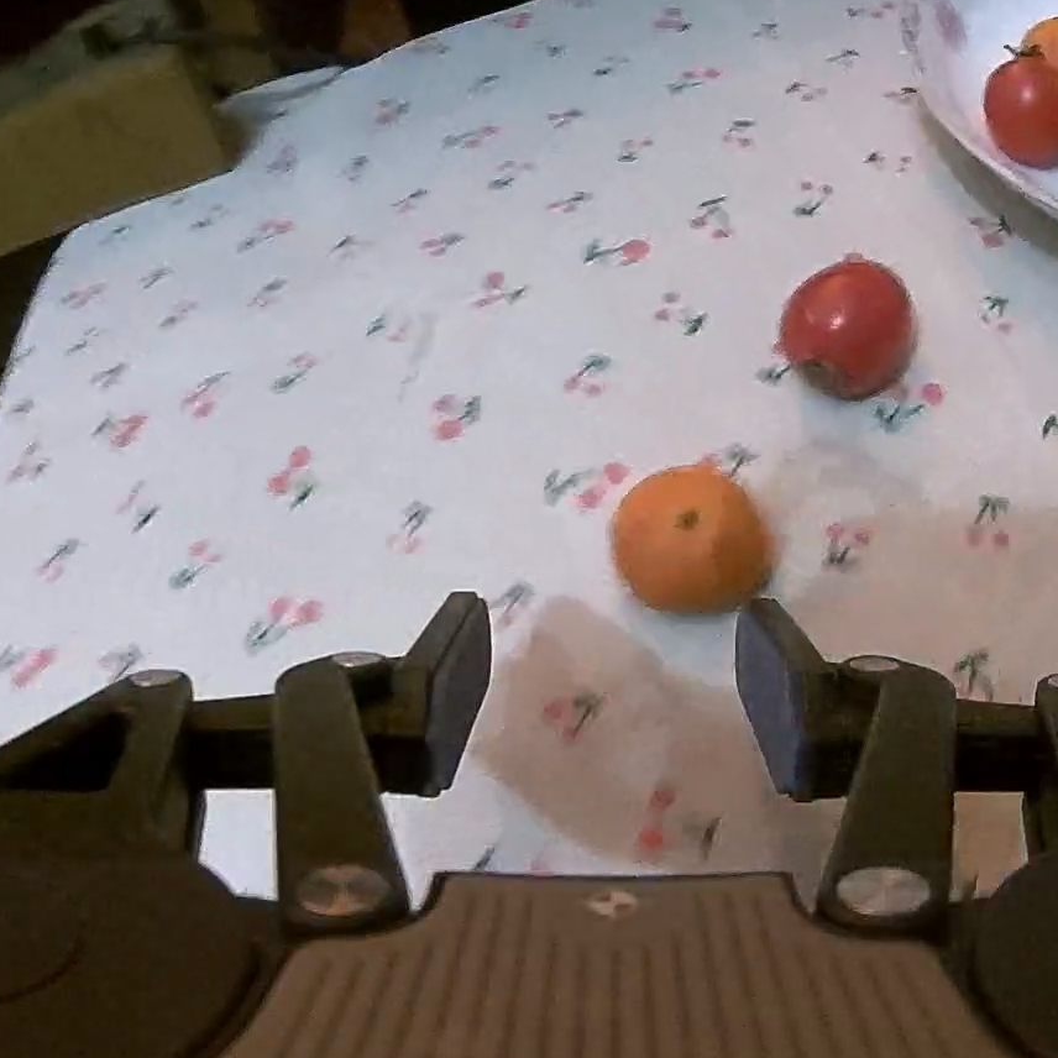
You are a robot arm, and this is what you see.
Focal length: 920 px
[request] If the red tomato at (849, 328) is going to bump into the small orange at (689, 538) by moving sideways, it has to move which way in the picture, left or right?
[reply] left
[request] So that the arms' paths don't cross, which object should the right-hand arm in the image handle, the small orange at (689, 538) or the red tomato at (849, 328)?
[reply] the red tomato
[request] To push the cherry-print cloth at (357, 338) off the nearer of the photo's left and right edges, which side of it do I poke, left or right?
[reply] right
